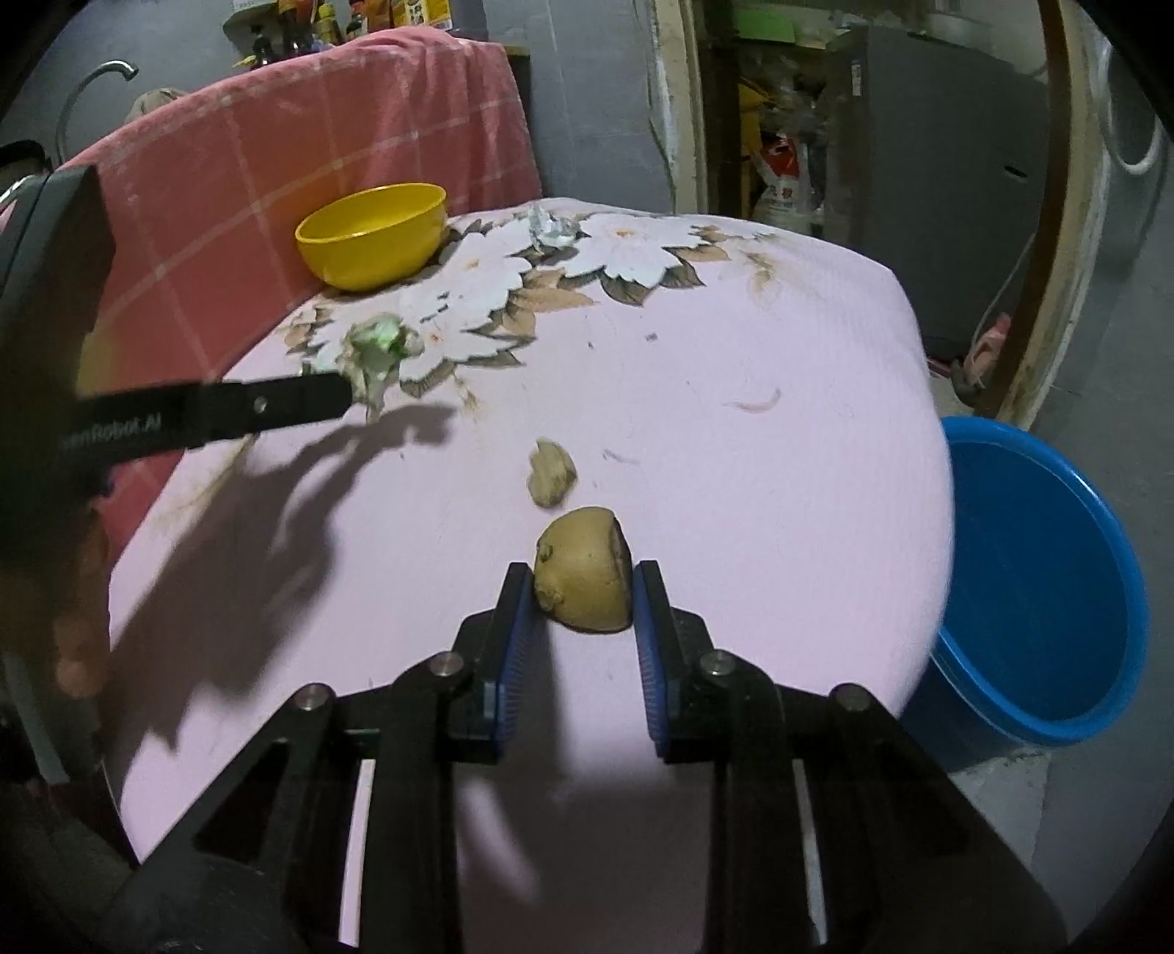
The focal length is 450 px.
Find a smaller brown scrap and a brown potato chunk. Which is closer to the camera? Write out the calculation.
Smaller brown scrap: at (551, 473), depth ≈ 15.5 cm
Brown potato chunk: at (582, 587), depth ≈ 11.2 cm
Depths: 11.2 < 15.5
Closer: brown potato chunk
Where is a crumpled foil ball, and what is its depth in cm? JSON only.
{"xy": [551, 227], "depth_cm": 27.1}
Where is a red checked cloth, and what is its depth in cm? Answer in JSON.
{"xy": [293, 147], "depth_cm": 26.1}
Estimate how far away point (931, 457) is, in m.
0.136
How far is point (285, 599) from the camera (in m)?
0.137
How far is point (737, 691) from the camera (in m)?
0.068
